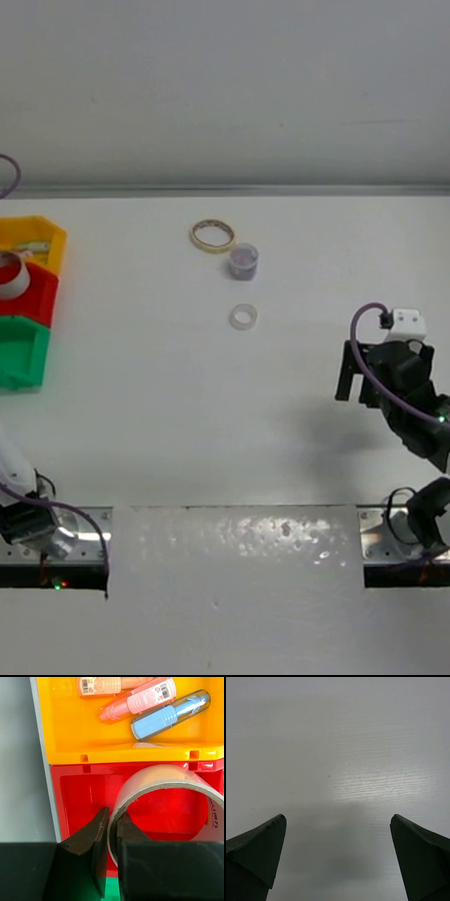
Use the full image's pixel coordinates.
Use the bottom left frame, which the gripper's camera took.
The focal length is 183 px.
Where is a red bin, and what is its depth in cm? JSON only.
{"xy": [77, 793], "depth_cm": 20.5}
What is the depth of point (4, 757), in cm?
26.1
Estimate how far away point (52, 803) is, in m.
0.310
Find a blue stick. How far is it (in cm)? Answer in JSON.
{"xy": [170, 714], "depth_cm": 18.9}
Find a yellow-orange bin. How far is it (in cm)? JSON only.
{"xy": [110, 742], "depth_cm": 21.8}
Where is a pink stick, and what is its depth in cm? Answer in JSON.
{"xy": [138, 700], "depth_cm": 18.7}
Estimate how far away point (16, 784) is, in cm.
28.8
